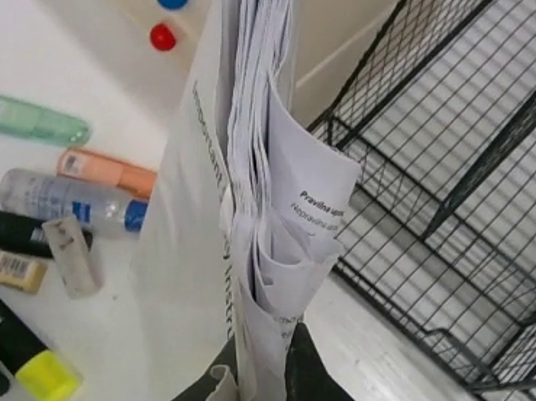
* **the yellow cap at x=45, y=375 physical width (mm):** 37
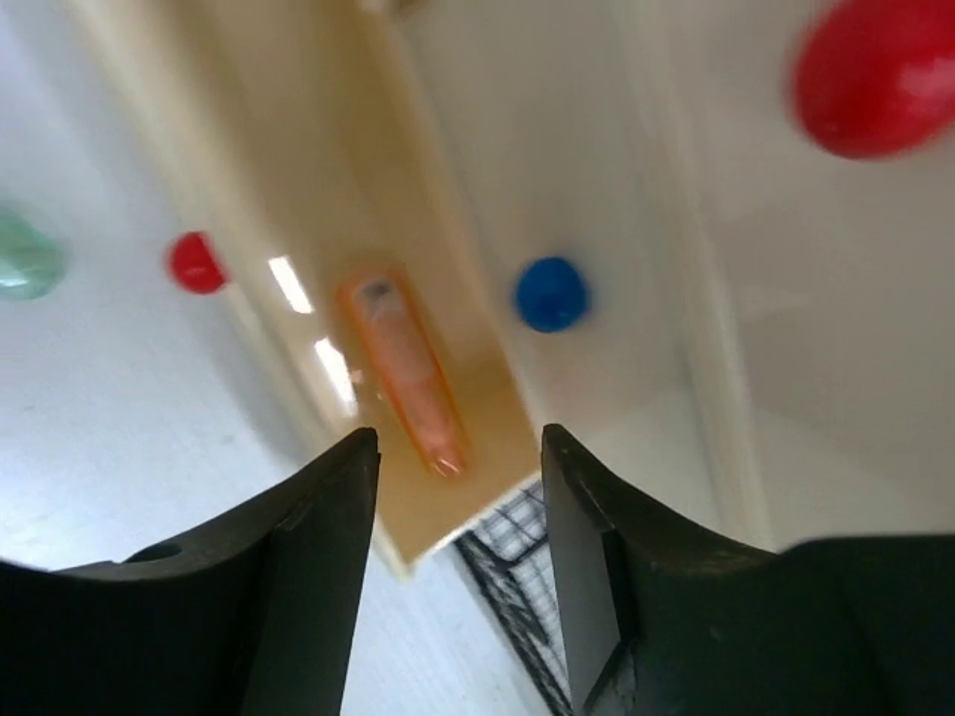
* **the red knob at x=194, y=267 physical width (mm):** 14
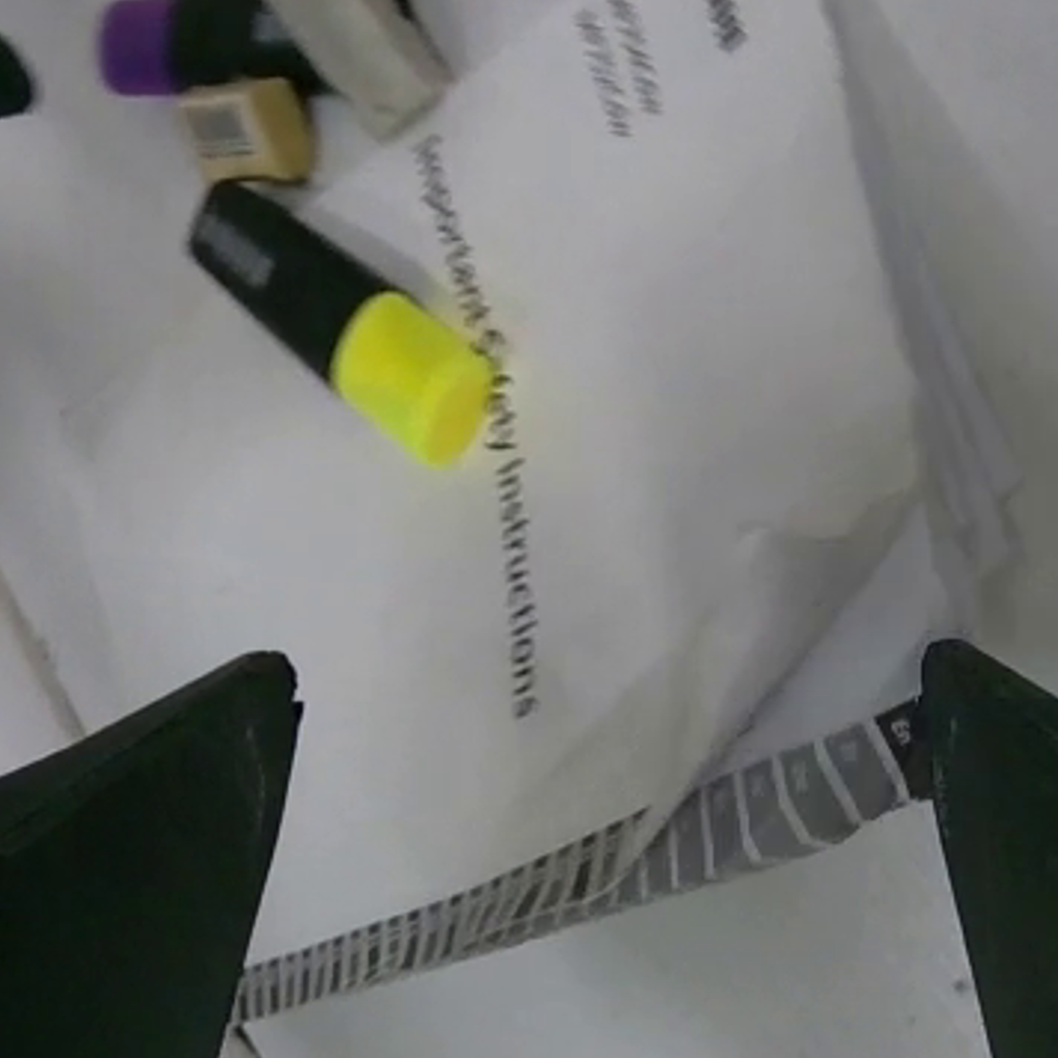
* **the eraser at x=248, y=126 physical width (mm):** 22
